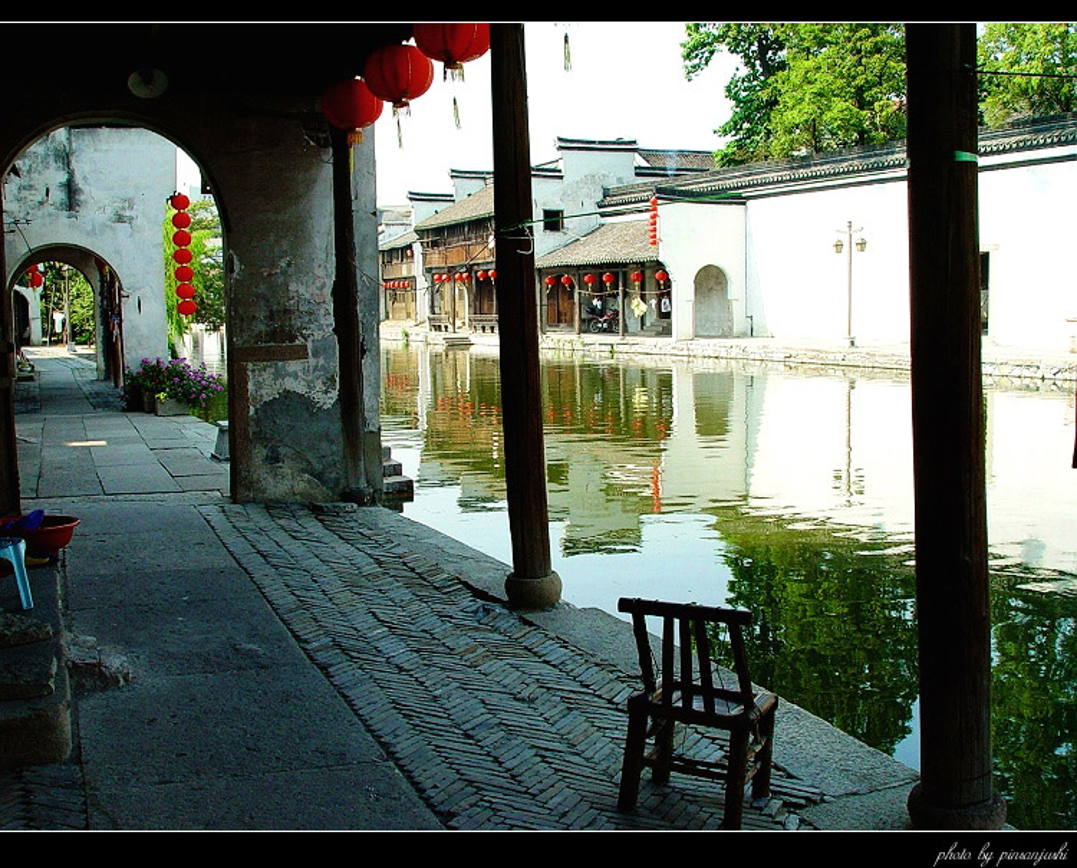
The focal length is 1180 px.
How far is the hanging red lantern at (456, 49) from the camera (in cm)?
595.7
